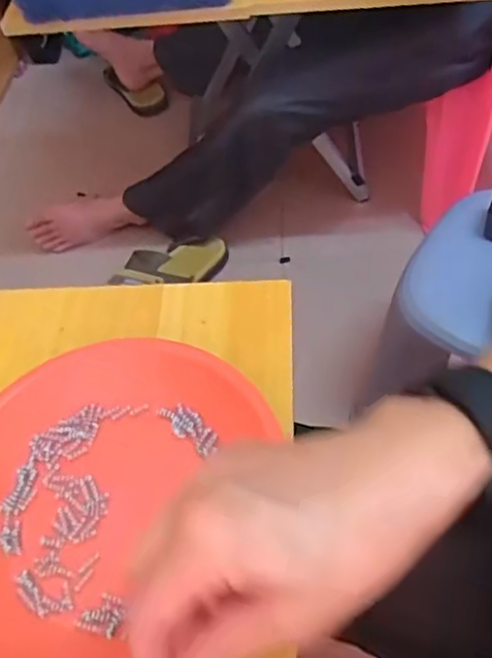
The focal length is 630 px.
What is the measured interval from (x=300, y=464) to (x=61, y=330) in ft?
0.861

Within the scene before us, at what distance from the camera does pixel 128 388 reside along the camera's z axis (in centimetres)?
41.7

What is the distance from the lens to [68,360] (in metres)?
0.416

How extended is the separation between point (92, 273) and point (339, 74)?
0.602 metres

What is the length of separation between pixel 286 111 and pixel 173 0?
22.4 cm

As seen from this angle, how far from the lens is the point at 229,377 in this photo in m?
0.396

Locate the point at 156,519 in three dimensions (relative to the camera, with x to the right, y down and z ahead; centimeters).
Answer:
(-5.0, 10.6, 37.4)

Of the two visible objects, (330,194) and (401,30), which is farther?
(330,194)

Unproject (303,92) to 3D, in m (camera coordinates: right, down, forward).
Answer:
(0.078, -0.321, 0.832)

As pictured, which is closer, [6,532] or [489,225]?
[6,532]

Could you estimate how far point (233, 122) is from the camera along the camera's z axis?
86.9 cm

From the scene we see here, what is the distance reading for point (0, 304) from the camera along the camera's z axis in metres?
0.474

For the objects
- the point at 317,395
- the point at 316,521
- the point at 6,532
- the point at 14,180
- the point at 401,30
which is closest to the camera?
the point at 316,521

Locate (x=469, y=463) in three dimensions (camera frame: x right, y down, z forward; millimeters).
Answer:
(86, 51, 248)

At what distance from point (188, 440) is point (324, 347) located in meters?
0.768

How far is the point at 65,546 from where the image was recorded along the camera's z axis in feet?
1.199

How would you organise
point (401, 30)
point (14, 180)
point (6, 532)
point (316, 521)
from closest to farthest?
1. point (316, 521)
2. point (6, 532)
3. point (401, 30)
4. point (14, 180)

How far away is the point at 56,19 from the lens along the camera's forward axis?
71.8 cm

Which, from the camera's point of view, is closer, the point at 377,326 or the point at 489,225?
the point at 489,225

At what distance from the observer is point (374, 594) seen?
23.6 centimetres

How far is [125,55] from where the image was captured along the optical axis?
139.6 cm

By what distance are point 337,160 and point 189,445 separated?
2.776ft

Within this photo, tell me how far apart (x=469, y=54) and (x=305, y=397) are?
0.612 meters
